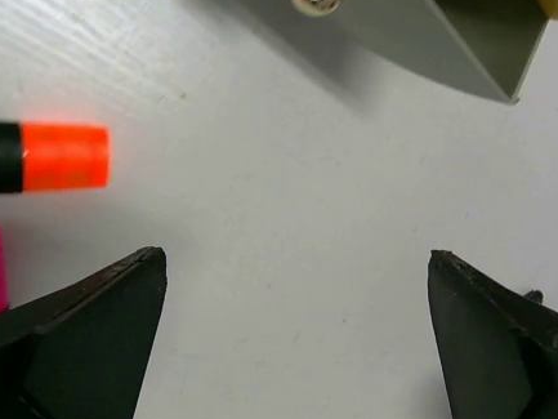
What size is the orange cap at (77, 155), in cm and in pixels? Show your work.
Real size ≈ 3.1 cm
Edge pixels: (22, 158), (108, 154)
Size in the image = √((108 - 22)² + (158 - 154)²) = 86 px
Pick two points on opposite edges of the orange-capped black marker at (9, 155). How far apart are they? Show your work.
Real size ≈ 2.6 cm
Edge pixels: (9, 123), (9, 192)
Size in the image = 192 - 123 = 69 px
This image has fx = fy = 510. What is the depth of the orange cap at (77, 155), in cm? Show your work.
Depth = focal length × real size / size in the image = 510 × 3.1 / 86 = 18.4 cm
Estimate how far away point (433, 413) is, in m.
0.485
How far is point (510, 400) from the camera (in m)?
0.086
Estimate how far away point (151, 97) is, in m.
0.227
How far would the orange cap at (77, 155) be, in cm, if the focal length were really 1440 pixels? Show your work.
Depth = focal length × real size / size in the image = 1440 × 3.1 / 86 = 51.9 cm
